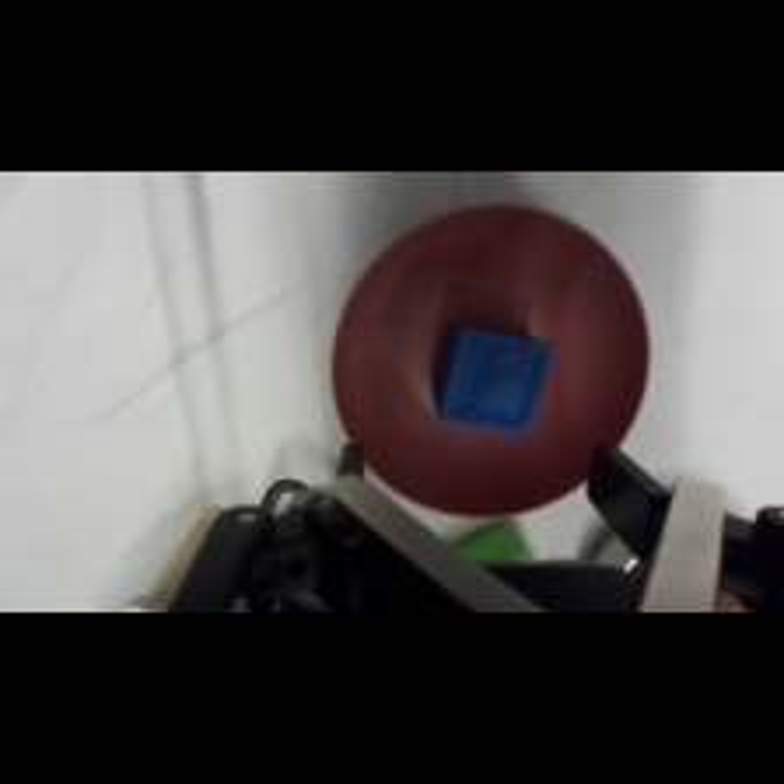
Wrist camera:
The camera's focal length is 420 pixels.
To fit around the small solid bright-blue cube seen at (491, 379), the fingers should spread 6 centimeters.
